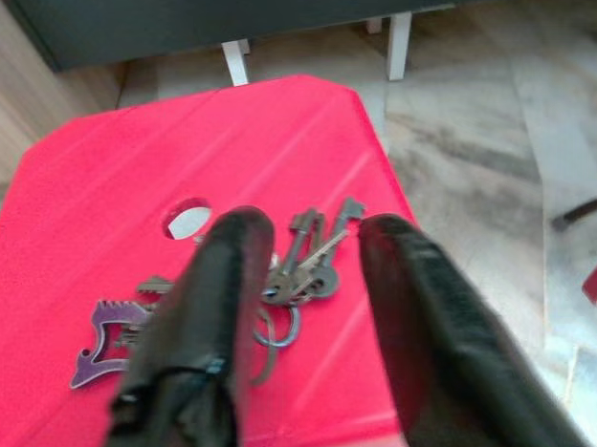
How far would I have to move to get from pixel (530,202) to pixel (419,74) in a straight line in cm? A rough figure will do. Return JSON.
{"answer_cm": 46}
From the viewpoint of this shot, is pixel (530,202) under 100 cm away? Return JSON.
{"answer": true}
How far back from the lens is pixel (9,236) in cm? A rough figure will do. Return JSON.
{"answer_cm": 24}
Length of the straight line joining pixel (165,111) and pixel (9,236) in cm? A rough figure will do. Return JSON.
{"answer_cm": 13}
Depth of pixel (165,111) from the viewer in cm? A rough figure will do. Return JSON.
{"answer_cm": 29}
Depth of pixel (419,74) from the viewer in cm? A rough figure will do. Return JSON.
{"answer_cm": 101}
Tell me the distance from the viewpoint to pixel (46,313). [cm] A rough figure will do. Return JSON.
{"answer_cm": 20}
